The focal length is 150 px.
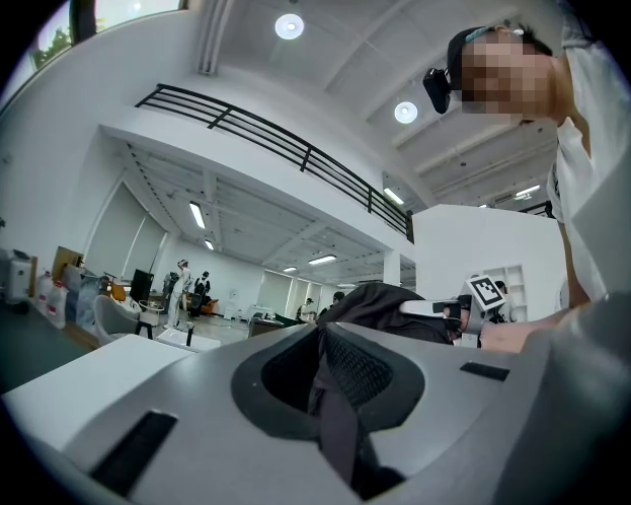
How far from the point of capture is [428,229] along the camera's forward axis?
3068 mm

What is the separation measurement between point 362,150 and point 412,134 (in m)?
1.921

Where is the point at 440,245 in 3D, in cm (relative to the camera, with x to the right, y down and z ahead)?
(269.8, -13.2, 277.1)

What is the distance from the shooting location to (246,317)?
5.071m

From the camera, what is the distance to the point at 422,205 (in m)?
4.586

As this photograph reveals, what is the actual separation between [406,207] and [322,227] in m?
5.016

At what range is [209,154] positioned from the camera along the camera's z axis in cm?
137.1

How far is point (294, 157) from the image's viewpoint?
2.238 m

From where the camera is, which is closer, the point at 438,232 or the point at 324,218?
the point at 324,218

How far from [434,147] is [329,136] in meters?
3.602

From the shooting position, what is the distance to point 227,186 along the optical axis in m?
2.167

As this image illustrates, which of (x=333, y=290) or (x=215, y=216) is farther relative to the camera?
(x=333, y=290)

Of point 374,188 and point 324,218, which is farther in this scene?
point 374,188

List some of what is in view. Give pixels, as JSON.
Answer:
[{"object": "bag", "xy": [384, 304]}]

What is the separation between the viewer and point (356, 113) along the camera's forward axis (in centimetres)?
334.2

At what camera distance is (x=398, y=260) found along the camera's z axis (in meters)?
2.780

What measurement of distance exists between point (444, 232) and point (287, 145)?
360.4 centimetres

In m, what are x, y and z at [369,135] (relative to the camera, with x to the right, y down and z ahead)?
(1.444, -3.172, 3.400)
